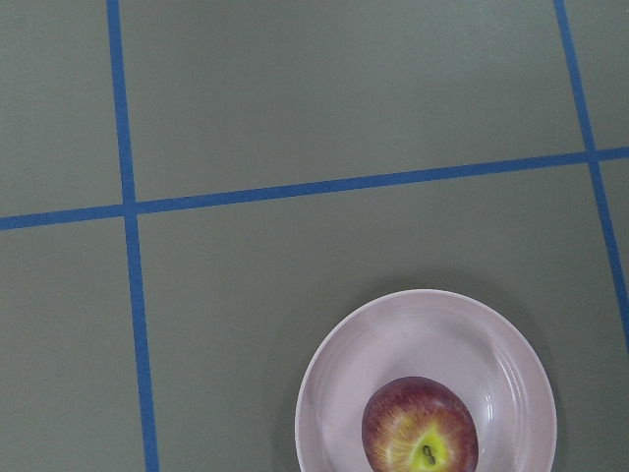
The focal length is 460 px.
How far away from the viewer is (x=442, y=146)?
398mm

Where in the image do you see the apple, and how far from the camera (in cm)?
(421,433), 29.5 cm

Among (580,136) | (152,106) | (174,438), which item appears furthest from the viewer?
(580,136)

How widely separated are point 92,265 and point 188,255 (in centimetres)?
7.5

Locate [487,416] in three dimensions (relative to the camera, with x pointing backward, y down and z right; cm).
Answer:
(-36.9, 14.5, 14.1)

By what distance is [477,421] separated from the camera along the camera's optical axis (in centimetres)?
36.8

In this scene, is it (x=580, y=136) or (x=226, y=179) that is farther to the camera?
(x=580, y=136)

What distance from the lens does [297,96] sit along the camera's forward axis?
0.393 meters

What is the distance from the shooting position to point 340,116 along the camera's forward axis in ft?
1.294

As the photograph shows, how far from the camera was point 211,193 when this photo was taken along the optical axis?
0.378 m

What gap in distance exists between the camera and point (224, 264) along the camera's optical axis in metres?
0.372

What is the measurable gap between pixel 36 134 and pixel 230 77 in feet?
0.542

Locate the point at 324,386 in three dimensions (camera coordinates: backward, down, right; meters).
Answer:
(-0.357, 0.117, 0.008)

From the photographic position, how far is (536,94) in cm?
41.1

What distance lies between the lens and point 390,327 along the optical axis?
37.0 centimetres

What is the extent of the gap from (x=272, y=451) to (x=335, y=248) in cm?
16.8

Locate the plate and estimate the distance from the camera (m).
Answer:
(334, 394), 0.360 m

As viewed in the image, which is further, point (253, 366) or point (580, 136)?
point (580, 136)

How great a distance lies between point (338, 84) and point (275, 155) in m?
0.085
